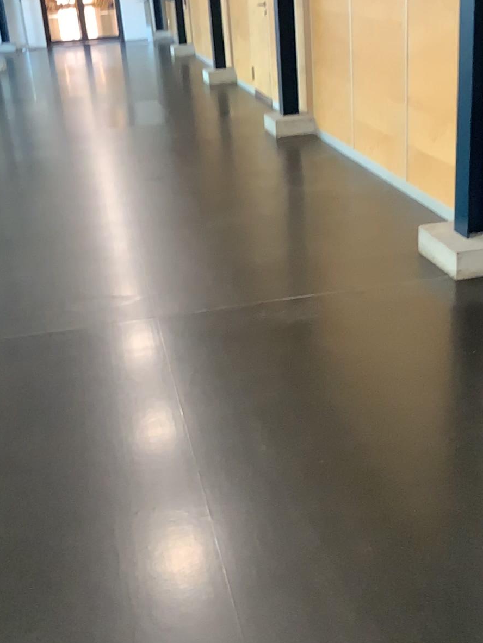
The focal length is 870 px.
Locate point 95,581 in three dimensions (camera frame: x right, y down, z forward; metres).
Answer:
(-0.39, 0.70, 2.33)

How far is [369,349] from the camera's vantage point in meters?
3.56

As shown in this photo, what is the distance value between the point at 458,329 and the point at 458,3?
172 centimetres

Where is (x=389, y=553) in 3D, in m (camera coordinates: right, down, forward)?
(0.40, 0.63, 2.34)

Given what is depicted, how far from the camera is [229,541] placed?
2.44 metres

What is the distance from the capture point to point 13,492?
2766mm

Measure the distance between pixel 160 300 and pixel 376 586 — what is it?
2272 millimetres

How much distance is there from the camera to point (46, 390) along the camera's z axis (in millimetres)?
3418

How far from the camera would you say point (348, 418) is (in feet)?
9.94

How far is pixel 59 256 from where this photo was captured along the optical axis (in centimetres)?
495

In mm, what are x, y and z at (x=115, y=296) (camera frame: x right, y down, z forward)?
(-620, -122, 4320)

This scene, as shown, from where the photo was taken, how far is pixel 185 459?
2861 mm

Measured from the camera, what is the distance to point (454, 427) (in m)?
2.93

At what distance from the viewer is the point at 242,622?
2.14 m
